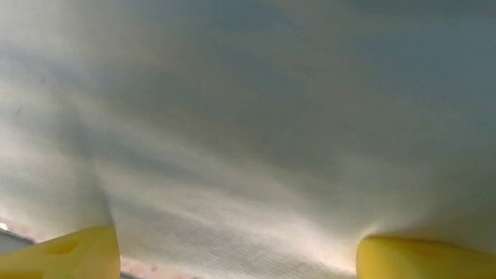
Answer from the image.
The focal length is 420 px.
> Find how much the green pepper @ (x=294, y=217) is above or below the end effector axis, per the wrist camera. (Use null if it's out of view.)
null
> Estimate the straight-line distance from the gripper tips to the white cloth @ (x=247, y=23). (Use null if it's out of view.)
55 mm
